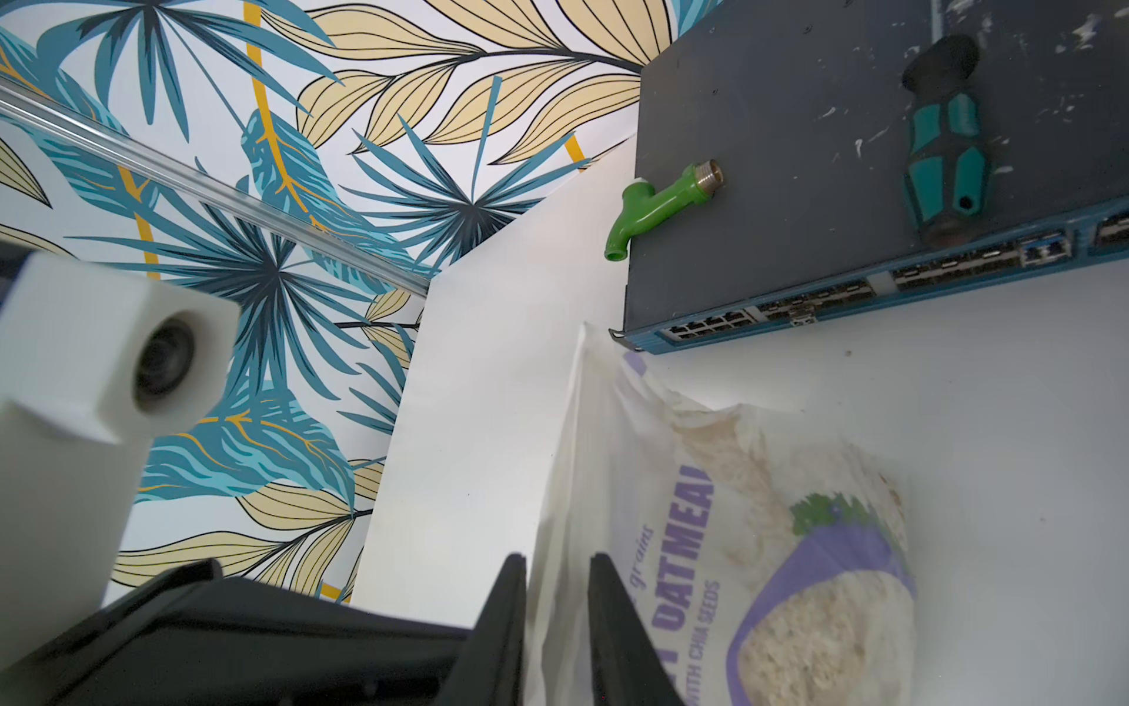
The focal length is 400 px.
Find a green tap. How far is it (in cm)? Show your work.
Location: (648, 207)
Edges: (609, 234), (713, 161)
Size in pixels = √((713 − 609)² + (234 − 161)²) = 127 px
Real size ≈ 9.5 cm
Distance = focal length × real size / size in pixels = 400 × 9.5 / 127 = 29.9 cm
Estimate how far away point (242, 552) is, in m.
0.639
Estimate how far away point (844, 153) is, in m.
0.234
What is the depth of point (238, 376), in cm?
67.6
